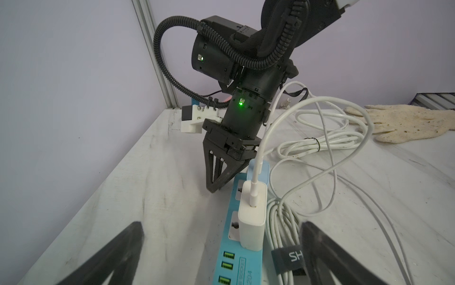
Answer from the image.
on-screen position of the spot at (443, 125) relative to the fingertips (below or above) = above
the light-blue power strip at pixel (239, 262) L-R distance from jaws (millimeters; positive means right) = 15
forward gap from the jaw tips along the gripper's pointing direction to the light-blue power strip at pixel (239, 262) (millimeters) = 35
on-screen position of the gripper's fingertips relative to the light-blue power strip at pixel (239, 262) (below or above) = above
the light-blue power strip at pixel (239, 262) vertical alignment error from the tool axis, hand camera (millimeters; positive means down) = 99
